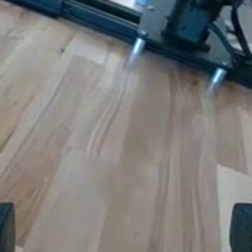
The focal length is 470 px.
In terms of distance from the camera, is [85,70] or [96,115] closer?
[96,115]

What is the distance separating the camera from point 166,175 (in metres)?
0.40

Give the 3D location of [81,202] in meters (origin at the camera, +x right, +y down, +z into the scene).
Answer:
(-0.033, 0.055, 0.330)

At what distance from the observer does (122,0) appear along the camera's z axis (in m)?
0.70

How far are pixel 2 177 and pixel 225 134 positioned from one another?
0.847ft

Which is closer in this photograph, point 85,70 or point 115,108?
point 115,108

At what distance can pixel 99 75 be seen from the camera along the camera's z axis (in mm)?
505

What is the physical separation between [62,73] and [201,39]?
0.696 feet

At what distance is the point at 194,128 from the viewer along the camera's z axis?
1.575 feet

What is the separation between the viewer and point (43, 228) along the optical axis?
0.30 metres

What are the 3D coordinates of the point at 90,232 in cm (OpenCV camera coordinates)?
(-2.4, 7.2, 31.0)

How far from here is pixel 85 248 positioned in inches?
11.69

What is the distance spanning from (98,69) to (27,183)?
0.719 ft

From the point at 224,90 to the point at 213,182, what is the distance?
200 mm

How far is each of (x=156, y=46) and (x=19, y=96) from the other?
0.24m

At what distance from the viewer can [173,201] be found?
14.56 inches

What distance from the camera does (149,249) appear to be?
31.6 centimetres

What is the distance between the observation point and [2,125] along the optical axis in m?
0.37

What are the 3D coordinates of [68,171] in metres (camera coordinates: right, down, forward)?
(-0.045, 0.035, 0.354)

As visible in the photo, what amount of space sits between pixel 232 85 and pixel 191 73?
0.191ft
